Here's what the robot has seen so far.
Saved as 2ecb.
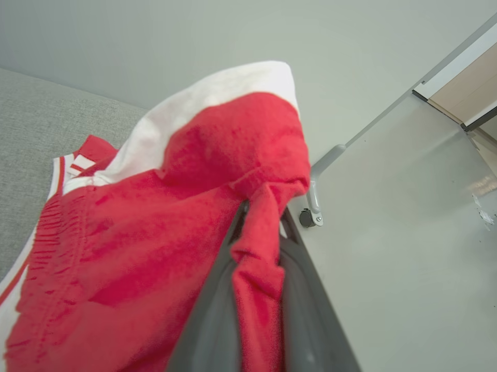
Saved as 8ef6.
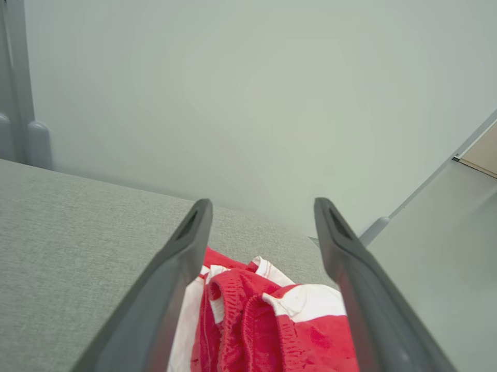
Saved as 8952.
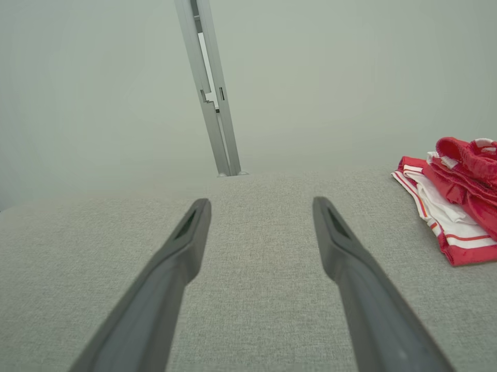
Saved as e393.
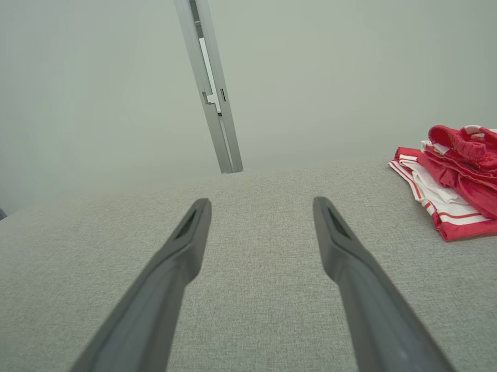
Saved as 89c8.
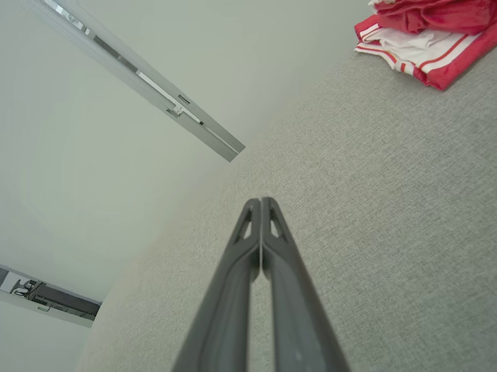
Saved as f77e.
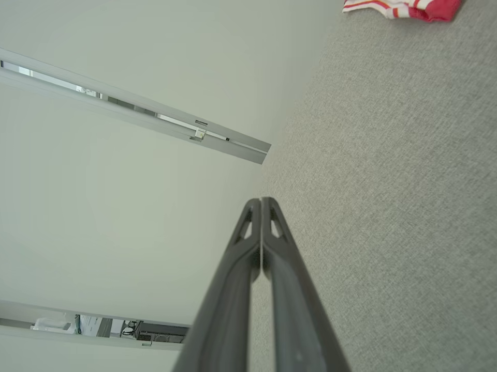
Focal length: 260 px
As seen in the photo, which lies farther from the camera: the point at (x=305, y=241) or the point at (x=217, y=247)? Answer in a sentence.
The farther one is the point at (x=217, y=247).
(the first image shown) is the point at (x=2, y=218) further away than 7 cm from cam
yes
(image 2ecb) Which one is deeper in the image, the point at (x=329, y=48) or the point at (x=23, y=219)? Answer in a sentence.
The point at (x=329, y=48) is further away.
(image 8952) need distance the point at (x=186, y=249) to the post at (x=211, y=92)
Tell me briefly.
About 70.1 cm.
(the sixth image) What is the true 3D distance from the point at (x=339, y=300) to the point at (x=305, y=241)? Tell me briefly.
Looks like 7.0 cm.
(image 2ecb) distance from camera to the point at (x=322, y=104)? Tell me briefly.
66.1 cm, roughly.
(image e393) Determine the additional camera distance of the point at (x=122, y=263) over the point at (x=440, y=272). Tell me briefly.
Around 9.0 cm, I think.
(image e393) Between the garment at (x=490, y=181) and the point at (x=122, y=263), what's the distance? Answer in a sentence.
I get 42.5 cm.
